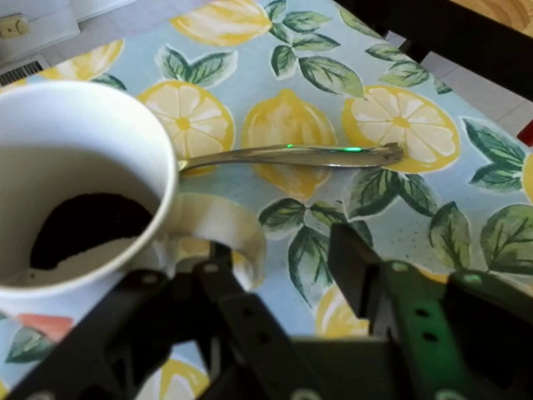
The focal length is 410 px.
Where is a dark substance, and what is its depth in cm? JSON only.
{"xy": [97, 218], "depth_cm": 18.3}
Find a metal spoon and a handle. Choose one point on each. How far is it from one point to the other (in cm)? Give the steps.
Metal spoon: at (295, 154), depth ≈ 25.2 cm
Handle: at (209, 218), depth ≈ 15.9 cm
Gap in the image plane ≈ 6.4 cm
Depth gap = 25.2 - 15.9 = 9.3 cm
Straight-line distance = √(gap in the image plane² + depth gap²) = √(6.4² + 9.3²) = 11.3 cm
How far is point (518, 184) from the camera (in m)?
0.25
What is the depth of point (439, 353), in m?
0.08
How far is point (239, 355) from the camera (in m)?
0.08
